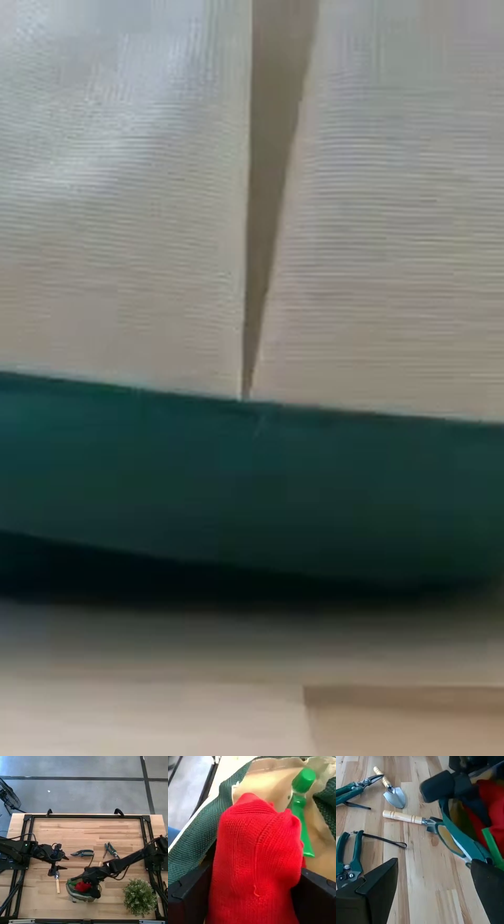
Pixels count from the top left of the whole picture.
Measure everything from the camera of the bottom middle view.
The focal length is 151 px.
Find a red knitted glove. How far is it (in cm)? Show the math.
Pixel: (256, 858)
Opposite edges: (214, 857), (303, 864)
Span in pixels = √((303 - 214)² + (864 - 857)²) = 89 px
True span ≈ 5.0 cm
Distance from the camera = focal length · true span / span in pixels = 151 · 5.0 / 89 = 8.5 cm
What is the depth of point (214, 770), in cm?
36.8
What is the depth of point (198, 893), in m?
0.074
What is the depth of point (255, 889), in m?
0.079
